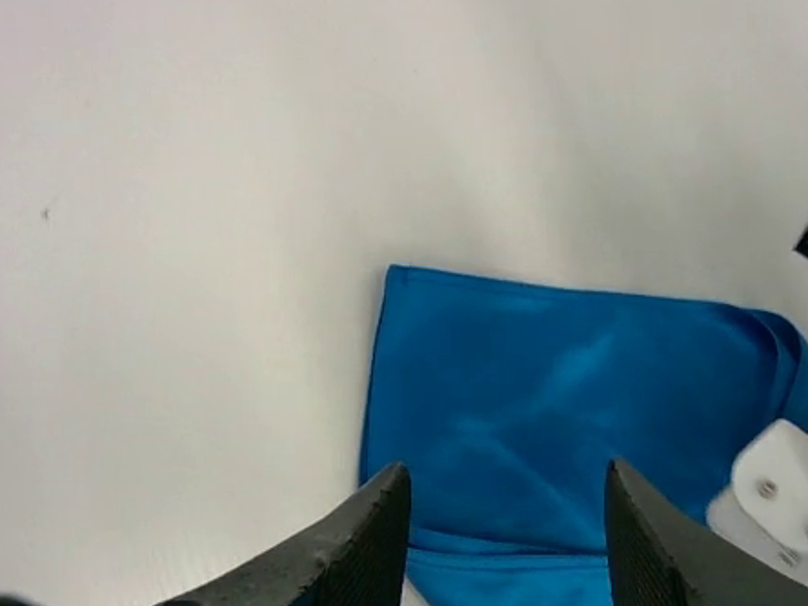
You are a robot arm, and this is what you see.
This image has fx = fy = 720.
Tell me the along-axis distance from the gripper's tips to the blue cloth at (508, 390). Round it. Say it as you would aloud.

fifteen centimetres

